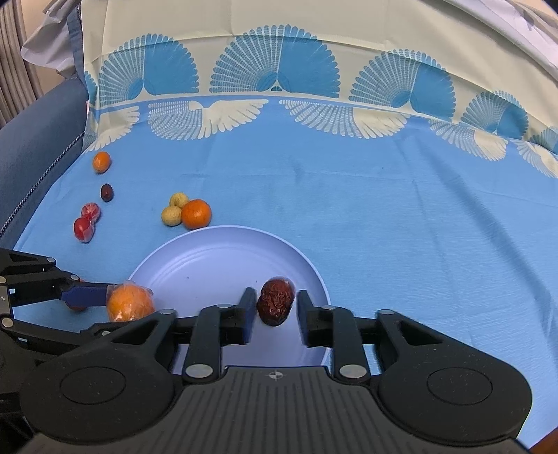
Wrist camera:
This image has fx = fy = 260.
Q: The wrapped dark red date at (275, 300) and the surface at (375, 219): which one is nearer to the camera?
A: the wrapped dark red date at (275, 300)
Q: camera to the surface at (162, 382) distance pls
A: I'd estimate 5.0 centimeters.
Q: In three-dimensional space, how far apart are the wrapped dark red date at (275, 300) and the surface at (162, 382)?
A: Around 8.5 centimeters, point to point.
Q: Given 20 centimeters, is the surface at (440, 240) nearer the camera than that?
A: No
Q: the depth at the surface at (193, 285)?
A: About 25.8 centimeters from the camera.
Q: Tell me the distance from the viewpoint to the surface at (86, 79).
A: Approximately 44.0 centimeters.
